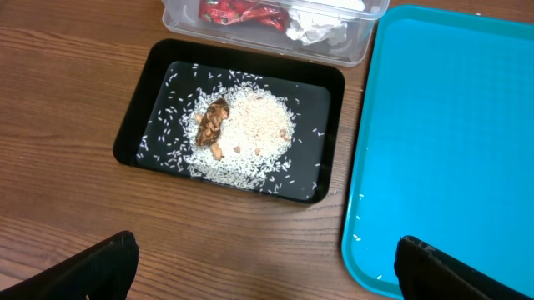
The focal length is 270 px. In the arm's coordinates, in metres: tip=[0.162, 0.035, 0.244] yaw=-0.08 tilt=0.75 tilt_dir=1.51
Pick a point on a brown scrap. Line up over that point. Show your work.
Brown scrap: pixel (212, 121)
Spot straight below the gripper: (269, 236)
Error right in the picture ≈ -0.079 m
Error up in the picture ≈ 0.147 m
Picture right, in the arm's axes = (cos(yaw), sin(yaw)) = (cos(-0.08), sin(-0.08)) = (0.997, -0.080)
Picture up, in the arm's axes = (-sin(yaw), cos(yaw)) = (0.080, 0.997)
Move = error right × picture right + error up × picture up = -0.079 × (0.997, -0.080) + 0.147 × (0.080, 0.997) = (-0.067, 0.153) m
Target = tip + move = (0.162, 0.035) + (-0.067, 0.153) = (0.095, 0.188) m
Length of the move = √((-0.067)² + 0.153²) = 0.167 m
Already lined up (within 0.02 m)? 0.167 ≥ 0.02, so no
